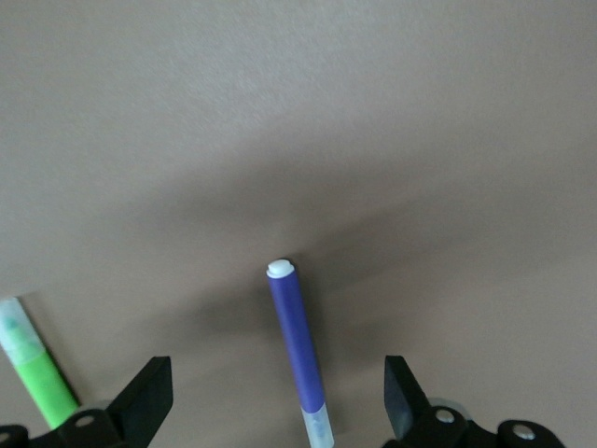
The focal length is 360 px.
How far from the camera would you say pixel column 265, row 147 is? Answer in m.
Approx. 0.185 m.
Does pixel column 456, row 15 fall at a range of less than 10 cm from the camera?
No.
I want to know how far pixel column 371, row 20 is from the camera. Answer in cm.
Approx. 17.1 cm.
